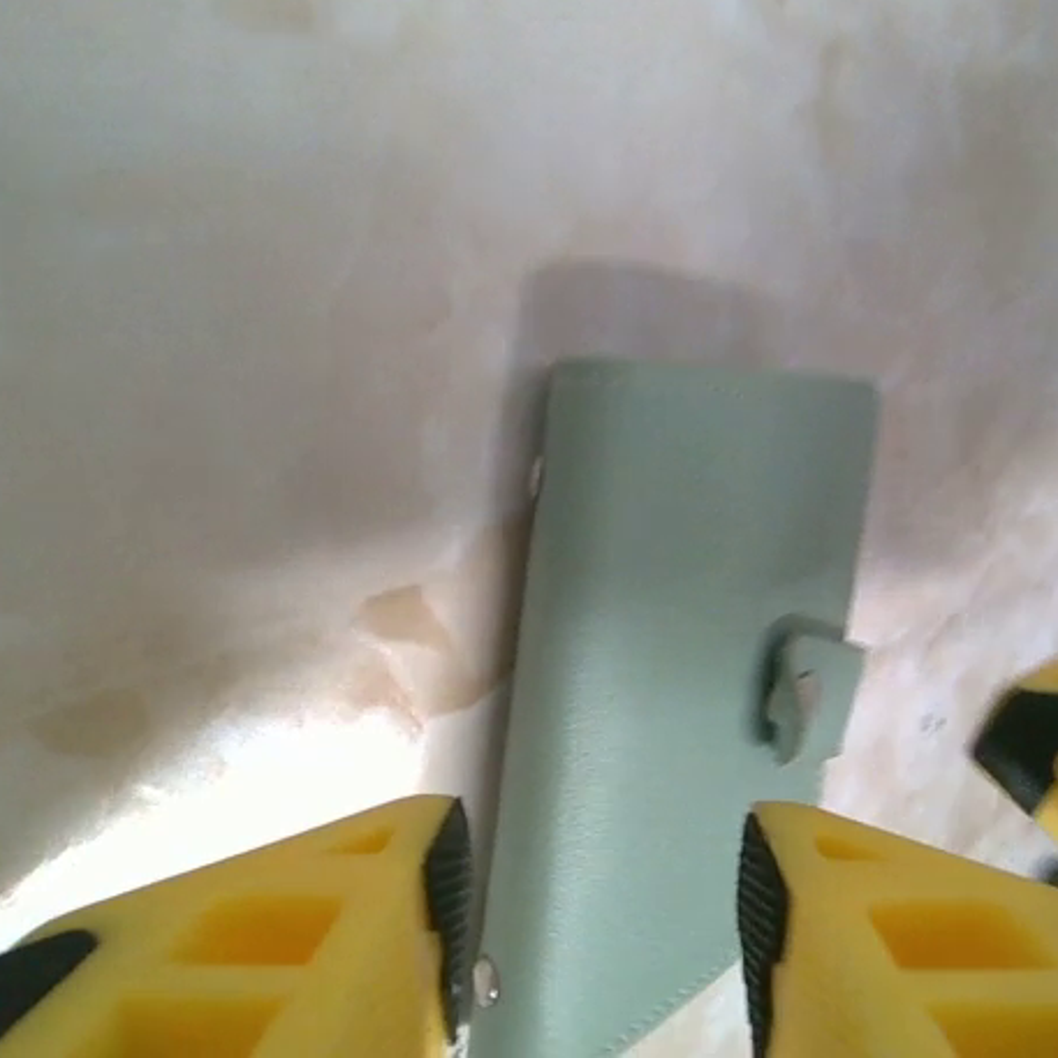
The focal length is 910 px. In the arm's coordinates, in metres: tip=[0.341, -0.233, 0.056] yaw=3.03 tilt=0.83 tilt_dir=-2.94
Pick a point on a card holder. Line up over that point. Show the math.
Card holder: at (688, 670)
Going straight down, the gripper lands at: (393, 724)
Offset right in the picture ≈ 0.036 m
Offset up in the picture ≈ 0.003 m
Picture right, in the arm's axes = (cos(yaw), sin(yaw)) = (cos(3.03), sin(3.03)) = (-0.994, 0.111)
Picture up, in the arm's axes = (-sin(yaw), cos(yaw)) = (-0.111, -0.994)
Move = offset right * picture right + offset up * picture up = 0.036 * (-0.994, 0.111) + 0.003 * (-0.111, -0.994) = (-0.036, 0.001) m
Goal = tip + move = (0.341, -0.233) + (-0.036, 0.001) = (0.305, -0.232) m
Length of the move = sqrt((-0.036)^2 + 0.001^2) = 0.036 m
Lined up to begin with (within 0.02 m)? 0.036 >= 0.02, so no
